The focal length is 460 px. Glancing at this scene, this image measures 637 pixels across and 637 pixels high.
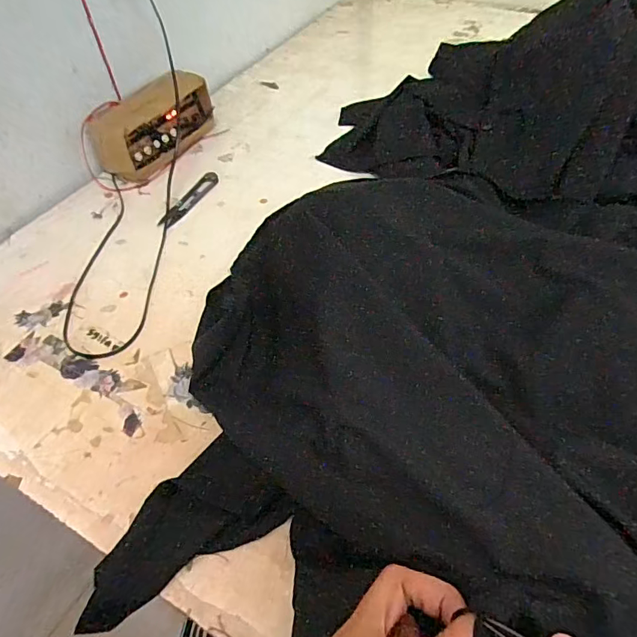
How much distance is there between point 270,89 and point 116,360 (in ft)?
1.855

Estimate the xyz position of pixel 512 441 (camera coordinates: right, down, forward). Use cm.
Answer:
(14.3, 9.1, 34.2)

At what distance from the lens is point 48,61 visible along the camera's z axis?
572 millimetres

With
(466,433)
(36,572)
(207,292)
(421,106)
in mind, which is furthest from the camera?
(36,572)

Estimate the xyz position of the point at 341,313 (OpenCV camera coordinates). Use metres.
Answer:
(0.020, -0.004, 0.416)

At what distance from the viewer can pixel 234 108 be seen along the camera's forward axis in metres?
0.771

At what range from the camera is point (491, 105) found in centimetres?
62.9

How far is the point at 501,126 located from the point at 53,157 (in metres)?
0.590

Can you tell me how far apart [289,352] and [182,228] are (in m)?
0.272

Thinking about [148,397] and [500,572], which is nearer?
[500,572]

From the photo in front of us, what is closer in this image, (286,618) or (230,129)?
(286,618)

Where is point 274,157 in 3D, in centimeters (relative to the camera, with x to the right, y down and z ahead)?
(-6.5, -23.7, 68.2)

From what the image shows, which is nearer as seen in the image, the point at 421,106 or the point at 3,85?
the point at 3,85

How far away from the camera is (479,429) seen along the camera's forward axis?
0.350 metres

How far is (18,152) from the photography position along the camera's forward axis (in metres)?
0.572

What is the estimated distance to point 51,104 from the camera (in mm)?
589

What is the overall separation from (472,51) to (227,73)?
41.2 cm

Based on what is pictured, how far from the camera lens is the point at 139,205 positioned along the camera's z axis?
0.620m

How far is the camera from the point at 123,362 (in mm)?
467

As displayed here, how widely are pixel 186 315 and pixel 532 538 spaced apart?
1.220ft

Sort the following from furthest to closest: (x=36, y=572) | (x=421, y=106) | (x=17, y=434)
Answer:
1. (x=36, y=572)
2. (x=421, y=106)
3. (x=17, y=434)

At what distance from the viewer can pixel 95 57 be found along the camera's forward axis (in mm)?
614

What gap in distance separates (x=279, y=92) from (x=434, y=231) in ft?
1.581
